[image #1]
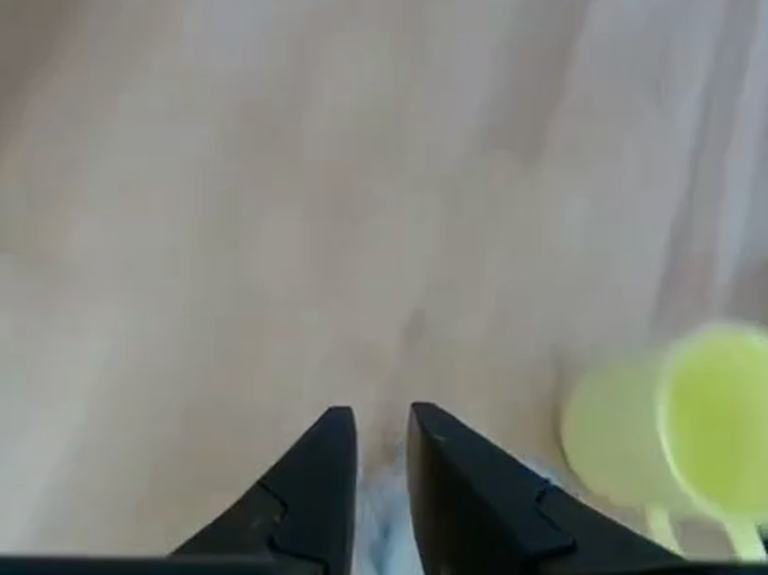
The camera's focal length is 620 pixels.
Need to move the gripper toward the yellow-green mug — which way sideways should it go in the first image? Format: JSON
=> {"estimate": "right"}
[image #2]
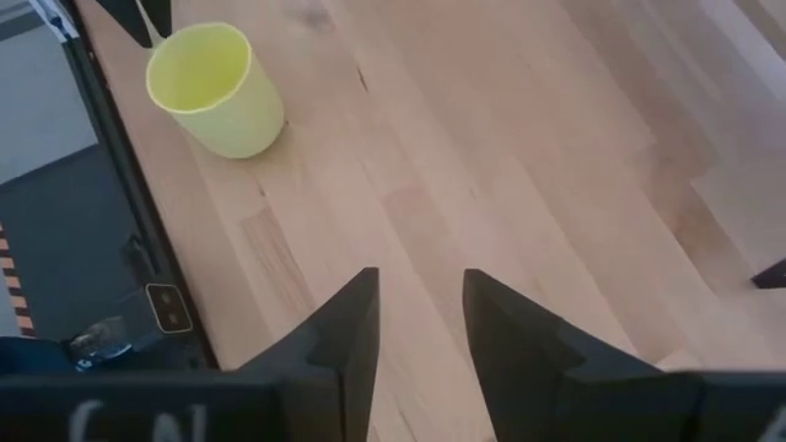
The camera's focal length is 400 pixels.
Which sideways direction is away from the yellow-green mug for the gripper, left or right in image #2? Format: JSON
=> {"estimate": "right"}
